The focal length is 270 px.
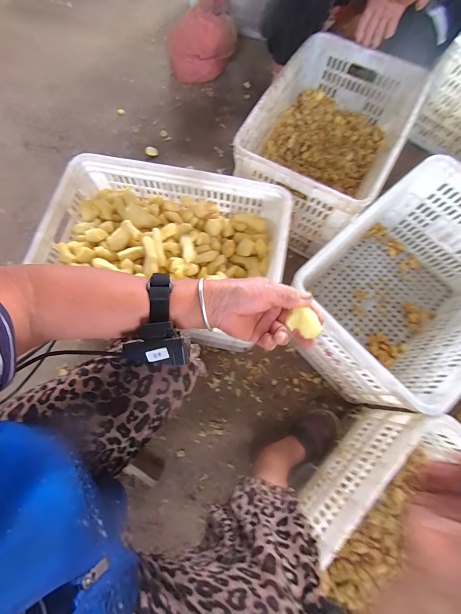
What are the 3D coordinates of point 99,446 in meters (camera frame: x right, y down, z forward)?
(-0.174, 0.185, 0.356)

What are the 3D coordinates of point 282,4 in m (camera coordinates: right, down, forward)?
(0.136, -0.804, 0.716)

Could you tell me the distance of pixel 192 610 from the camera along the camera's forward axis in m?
0.311

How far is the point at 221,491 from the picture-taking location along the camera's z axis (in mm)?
686

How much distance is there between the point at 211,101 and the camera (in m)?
1.122

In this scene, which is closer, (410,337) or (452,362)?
(452,362)

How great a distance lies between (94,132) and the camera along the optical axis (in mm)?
1007

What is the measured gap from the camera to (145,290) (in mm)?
302

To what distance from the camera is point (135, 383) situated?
347 millimetres

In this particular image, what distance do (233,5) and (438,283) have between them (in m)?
1.350

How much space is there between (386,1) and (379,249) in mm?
610

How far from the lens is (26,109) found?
1.019 m

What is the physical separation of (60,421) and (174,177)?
54.9cm

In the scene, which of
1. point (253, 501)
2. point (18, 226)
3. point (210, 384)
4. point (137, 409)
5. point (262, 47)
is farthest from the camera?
point (262, 47)

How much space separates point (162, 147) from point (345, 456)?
111.9 centimetres

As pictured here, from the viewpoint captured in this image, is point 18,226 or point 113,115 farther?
point 113,115

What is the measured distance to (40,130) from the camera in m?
0.990

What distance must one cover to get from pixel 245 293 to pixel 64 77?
1377mm

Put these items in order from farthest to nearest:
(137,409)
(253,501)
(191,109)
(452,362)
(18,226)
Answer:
1. (191,109)
2. (18,226)
3. (452,362)
4. (253,501)
5. (137,409)

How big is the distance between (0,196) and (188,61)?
2.804 feet

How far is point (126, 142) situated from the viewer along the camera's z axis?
0.970 metres

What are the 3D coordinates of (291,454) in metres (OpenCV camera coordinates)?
(0.136, 0.334, 0.631)

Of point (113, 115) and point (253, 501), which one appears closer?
point (253, 501)
